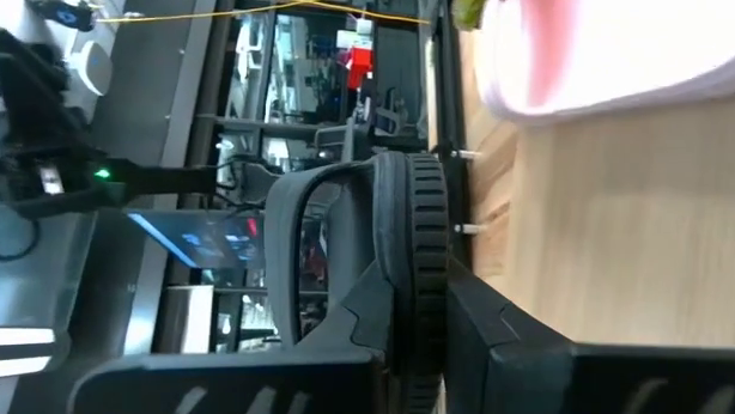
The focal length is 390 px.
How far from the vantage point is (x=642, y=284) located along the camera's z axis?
178mm

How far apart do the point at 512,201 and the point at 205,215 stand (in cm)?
82.7

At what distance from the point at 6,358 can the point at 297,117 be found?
299.0cm

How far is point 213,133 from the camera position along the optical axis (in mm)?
3933

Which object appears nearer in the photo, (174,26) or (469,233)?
(469,233)

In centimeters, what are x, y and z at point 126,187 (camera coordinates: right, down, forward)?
(-28.8, -2.4, 46.6)

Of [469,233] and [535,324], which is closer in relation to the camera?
[535,324]

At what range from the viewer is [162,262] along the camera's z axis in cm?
332.8

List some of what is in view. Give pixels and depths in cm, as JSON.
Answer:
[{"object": "sole", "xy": [409, 288], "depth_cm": 8.8}]

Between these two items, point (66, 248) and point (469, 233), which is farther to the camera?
point (66, 248)

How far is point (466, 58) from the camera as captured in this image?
583mm

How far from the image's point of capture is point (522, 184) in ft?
0.98

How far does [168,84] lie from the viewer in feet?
12.82

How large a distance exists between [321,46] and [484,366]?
4485 mm

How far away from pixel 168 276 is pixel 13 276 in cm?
99.5

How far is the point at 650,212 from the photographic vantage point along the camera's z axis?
0.581ft

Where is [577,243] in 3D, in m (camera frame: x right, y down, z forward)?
(0.127, 0.022, 0.229)

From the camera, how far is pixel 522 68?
0.22m
